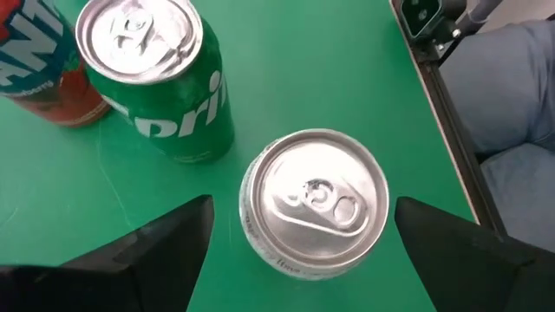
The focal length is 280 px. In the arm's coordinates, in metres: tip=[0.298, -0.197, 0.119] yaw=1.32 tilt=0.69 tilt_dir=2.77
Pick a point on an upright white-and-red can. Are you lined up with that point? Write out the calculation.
Upright white-and-red can: pixel (314, 204)
Spot straight below the gripper: (306, 207)
Gap right in the image ~ 0.002 m
Gap up in the image ~ 0.000 m
Image right, in the arm's axes = (cos(yaw), sin(yaw)) = (cos(1.32), sin(1.32)) = (0.248, 0.969)
Image up, in the arm's axes = (-sin(yaw), cos(yaw)) = (-0.969, 0.248)
Move = gap right * image right + gap up * image up = 0.002 * (0.248, 0.969) + 0.000 * (-0.969, 0.248) = (0.000, 0.002) m
New position = tip + move = (0.298, -0.197) + (0.000, 0.002) = (0.298, -0.195) m
Distance to move = sqrt(0.000**2 + 0.002**2) = 0.002 m
Lined up (within 0.02 m)? 0.002 < 0.02, so yes
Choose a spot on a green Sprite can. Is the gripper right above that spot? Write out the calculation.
Green Sprite can: pixel (156, 78)
Spot straight below the gripper: (306, 207)
Gap right in the image ~ -0.063 m
Gap up in the image ~ 0.052 m
Image right, in the arm's axes = (cos(yaw), sin(yaw)) = (cos(1.32), sin(1.32)) = (0.248, 0.969)
Image up, in the arm's axes = (-sin(yaw), cos(yaw)) = (-0.969, 0.248)
Move = gap right * image right + gap up * image up = -0.063 * (0.248, 0.969) + 0.052 * (-0.969, 0.248) = (-0.066, -0.048) m
New position = tip + move = (0.298, -0.197) + (-0.066, -0.048) = (0.232, -0.245) m
Distance to move = sqrt((-0.066)**2 + (-0.048)**2) = 0.082 m
Lined up (within 0.02 m)? 0.082 >= 0.02, so no
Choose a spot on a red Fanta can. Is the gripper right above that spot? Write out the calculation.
Red Fanta can: pixel (35, 52)
Spot straight below the gripper: (306, 207)
Gap right in the image ~ -0.147 m
Gap up in the image ~ 0.091 m
Image right, in the arm's axes = (cos(yaw), sin(yaw)) = (cos(1.32), sin(1.32)) = (0.248, 0.969)
Image up, in the arm's axes = (-sin(yaw), cos(yaw)) = (-0.969, 0.248)
Move = gap right * image right + gap up * image up = -0.147 * (0.248, 0.969) + 0.091 * (-0.969, 0.248) = (-0.125, -0.120) m
New position = tip + move = (0.298, -0.197) + (-0.125, -0.120) = (0.173, -0.317) m
Distance to move = sqrt((-0.125)**2 + (-0.120)**2) = 0.173 m
Lined up (within 0.02 m)? 0.173 >= 0.02, so no
